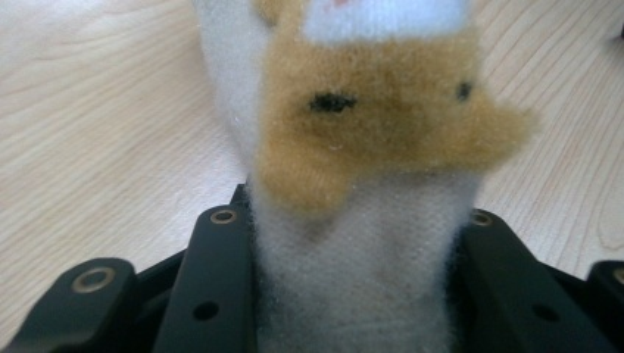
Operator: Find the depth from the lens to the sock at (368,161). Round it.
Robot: ~0.06 m
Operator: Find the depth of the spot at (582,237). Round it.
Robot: ~0.14 m
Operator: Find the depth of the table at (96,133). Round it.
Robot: ~0.13 m
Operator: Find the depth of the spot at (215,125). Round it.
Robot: ~0.14 m
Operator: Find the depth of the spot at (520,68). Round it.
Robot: ~0.16 m
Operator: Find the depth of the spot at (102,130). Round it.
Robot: ~0.13 m
